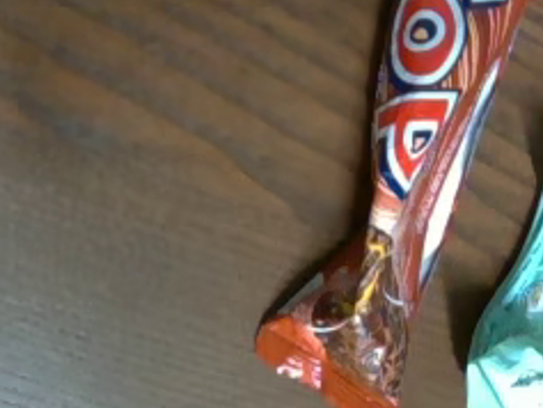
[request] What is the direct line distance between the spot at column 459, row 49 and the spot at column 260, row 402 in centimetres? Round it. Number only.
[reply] 13
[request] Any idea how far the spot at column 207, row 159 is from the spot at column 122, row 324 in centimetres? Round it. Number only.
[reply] 6
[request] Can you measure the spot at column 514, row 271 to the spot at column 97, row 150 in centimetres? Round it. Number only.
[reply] 15
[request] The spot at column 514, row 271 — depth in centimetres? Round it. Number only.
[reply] 27
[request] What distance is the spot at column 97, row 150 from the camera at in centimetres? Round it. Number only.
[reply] 23
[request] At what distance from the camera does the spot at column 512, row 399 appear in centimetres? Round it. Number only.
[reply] 25
